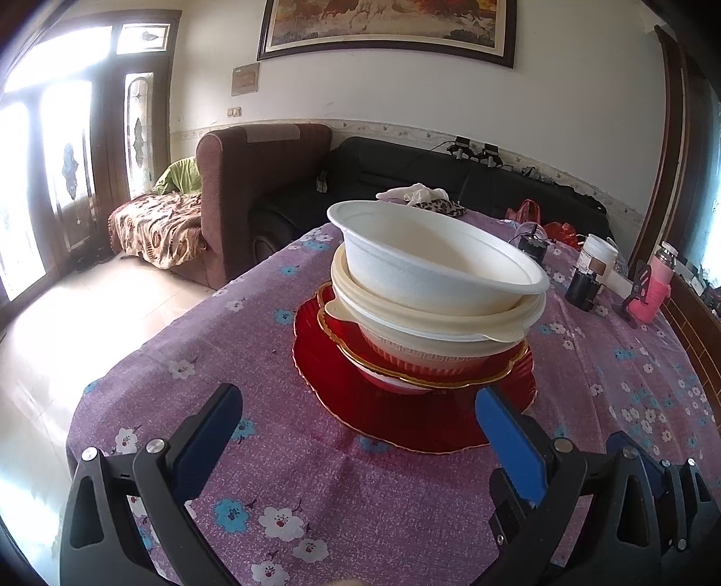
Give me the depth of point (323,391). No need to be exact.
~0.16 m

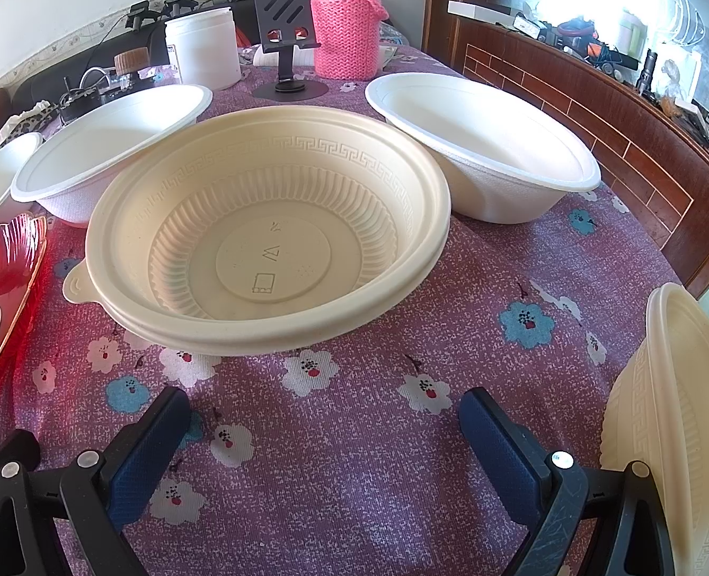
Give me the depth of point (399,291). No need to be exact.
~0.09 m

